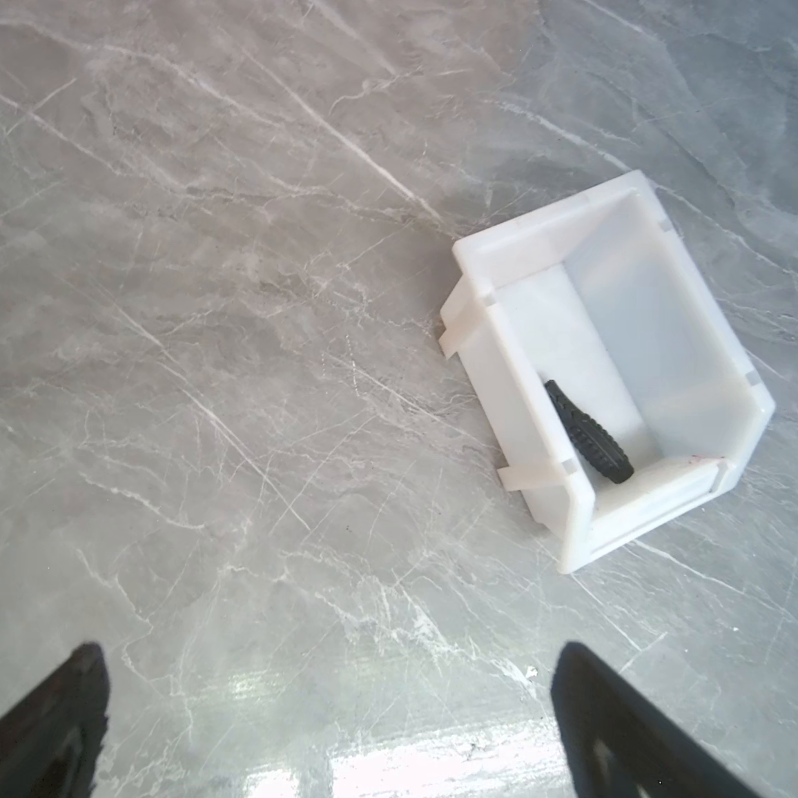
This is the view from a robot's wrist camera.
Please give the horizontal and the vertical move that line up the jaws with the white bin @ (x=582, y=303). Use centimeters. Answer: 17.2 cm to the right, 0.1 cm up.
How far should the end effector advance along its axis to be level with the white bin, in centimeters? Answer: 26.1 cm.
